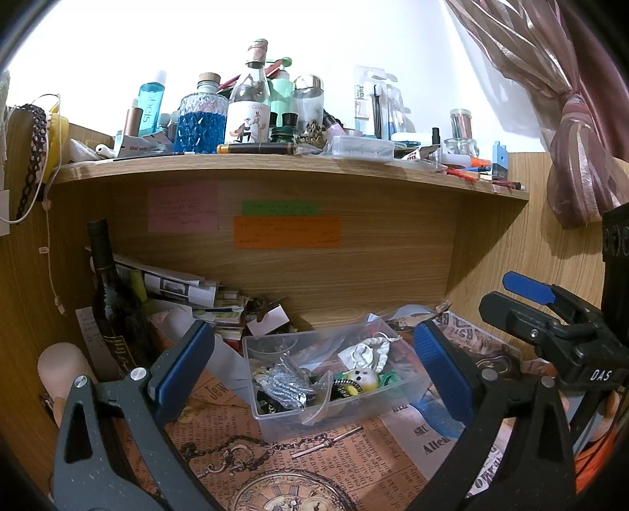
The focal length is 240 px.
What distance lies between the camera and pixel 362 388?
28.4 cm

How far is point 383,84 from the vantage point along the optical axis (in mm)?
375

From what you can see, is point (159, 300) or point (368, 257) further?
point (368, 257)

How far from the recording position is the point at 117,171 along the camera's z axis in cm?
17.8

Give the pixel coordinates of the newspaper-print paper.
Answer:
(353, 464)

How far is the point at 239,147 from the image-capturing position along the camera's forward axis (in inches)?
8.28

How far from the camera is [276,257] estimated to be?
0.466 m

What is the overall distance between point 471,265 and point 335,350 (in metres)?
0.376

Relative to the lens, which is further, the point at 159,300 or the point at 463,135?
the point at 463,135

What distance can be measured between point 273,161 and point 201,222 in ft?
0.867

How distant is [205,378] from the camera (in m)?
0.279

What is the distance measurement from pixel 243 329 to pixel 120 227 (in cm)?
32.7

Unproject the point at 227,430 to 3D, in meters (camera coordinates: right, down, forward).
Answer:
(-0.121, 0.246, 0.255)

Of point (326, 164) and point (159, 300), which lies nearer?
point (326, 164)

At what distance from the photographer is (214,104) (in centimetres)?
22.3

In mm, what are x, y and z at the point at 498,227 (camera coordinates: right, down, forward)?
(395, -57, 406)

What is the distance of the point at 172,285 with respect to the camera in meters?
0.302

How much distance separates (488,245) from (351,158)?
0.416 m
